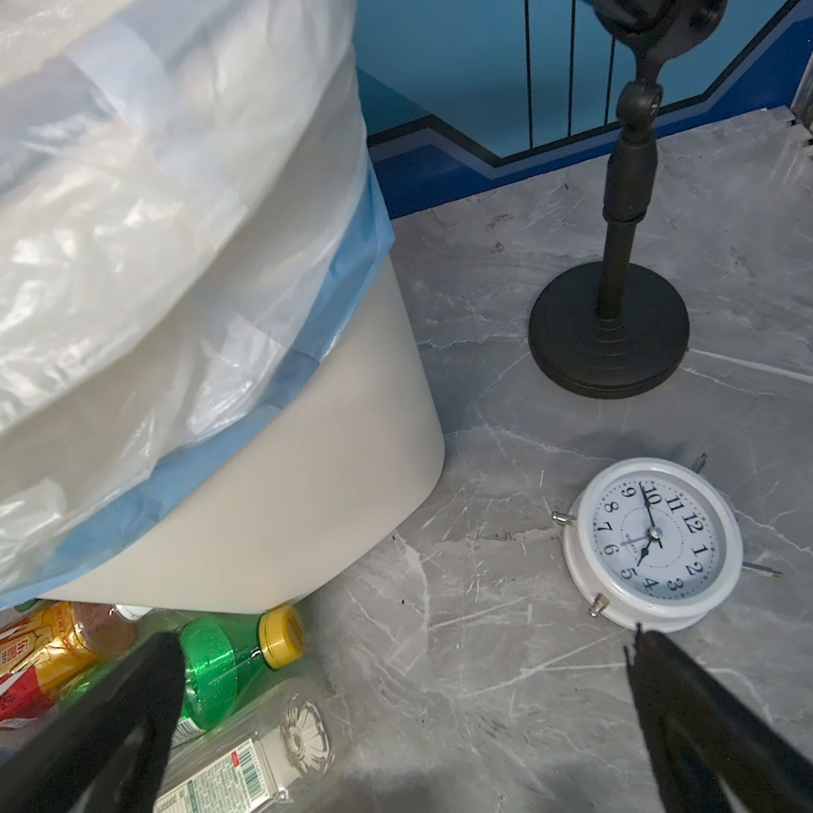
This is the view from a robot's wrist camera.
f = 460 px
Input: With columns numbered from the left edge, is the column shift that would bring the white alarm clock at pixel (653, 534) to the centre negative or positive?
[A] positive
[B] negative
Output: B
Input: Which direction, right or left in the image, do you nudge the yellow cap at pixel (282, 624) to move it nearer the white alarm clock at pixel (653, 534)?
[A] left
[B] right
Output: B
Input: For 'the gripper does not have the yellow cap at pixel (282, 624) on its ___ side' to be accurate in the camera view, which word goes in the blank, right or left?
[A] right
[B] left
Output: A
